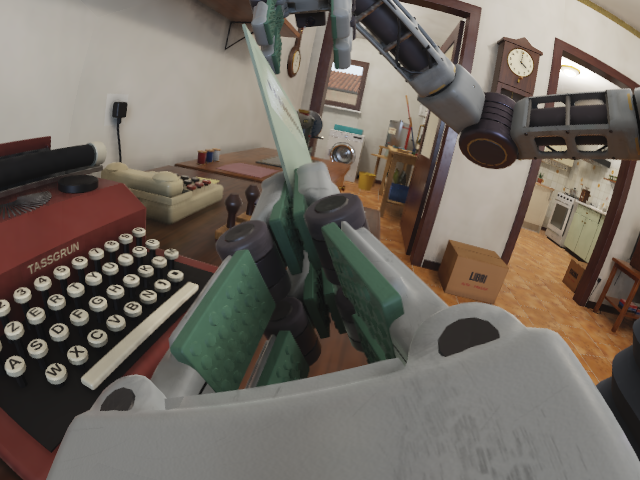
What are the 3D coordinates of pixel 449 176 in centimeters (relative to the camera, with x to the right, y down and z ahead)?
(98.8, -48.4, 234.9)

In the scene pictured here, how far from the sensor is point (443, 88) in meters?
0.425

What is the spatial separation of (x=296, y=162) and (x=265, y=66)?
4.7 centimetres

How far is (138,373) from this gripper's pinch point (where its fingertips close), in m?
0.171

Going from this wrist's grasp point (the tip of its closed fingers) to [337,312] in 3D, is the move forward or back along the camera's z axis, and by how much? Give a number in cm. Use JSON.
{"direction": "back", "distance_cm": 2.0}

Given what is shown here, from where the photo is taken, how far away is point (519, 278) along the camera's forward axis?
9.246ft

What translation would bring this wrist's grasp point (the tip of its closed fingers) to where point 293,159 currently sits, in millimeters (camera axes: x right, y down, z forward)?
(-8, -34, 8)

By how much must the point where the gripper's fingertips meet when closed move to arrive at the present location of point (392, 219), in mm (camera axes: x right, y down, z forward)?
(871, -245, 3742)

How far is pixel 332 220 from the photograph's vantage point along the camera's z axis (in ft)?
0.261

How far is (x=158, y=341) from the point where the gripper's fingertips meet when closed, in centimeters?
17.8

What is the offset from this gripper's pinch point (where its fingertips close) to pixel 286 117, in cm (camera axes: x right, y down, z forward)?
(-1.4, -6.0, 2.6)

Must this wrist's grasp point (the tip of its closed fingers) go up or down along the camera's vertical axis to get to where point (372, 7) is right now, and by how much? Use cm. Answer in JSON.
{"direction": "up", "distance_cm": 30.0}

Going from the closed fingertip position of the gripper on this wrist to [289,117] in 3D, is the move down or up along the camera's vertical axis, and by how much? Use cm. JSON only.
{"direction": "up", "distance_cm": 6.6}

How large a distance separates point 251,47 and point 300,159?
66mm

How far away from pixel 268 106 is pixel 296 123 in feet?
0.307

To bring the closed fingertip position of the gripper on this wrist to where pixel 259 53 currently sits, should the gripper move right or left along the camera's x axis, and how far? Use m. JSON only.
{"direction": "left", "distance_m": 0.023}

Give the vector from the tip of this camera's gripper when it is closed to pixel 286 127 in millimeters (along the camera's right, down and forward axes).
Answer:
(-12, -51, 15)

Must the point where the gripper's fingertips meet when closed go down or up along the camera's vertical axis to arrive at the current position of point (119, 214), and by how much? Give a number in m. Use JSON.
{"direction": "up", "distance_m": 0.028}

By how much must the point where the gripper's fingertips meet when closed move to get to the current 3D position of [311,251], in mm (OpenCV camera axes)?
(0, 4, -32)

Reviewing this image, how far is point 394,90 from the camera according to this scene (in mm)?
5573
